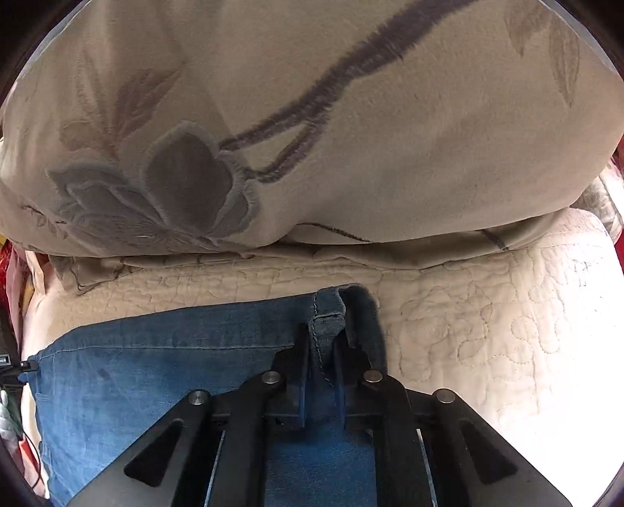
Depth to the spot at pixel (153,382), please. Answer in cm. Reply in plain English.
Roughly 10.8 cm from the viewpoint.

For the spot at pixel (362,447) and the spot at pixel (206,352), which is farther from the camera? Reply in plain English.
It's the spot at pixel (206,352).

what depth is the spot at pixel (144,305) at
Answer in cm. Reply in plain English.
Around 14.1 cm.

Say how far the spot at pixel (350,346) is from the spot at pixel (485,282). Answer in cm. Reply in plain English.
That's roughly 7.9 cm.

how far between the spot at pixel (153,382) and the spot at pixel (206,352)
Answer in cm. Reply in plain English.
Looks like 4.7 cm.

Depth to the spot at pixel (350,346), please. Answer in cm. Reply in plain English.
10.1 cm or so.

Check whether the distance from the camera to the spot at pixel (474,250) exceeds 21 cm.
No.

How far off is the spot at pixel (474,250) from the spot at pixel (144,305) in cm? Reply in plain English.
I'd say 21.5 cm.

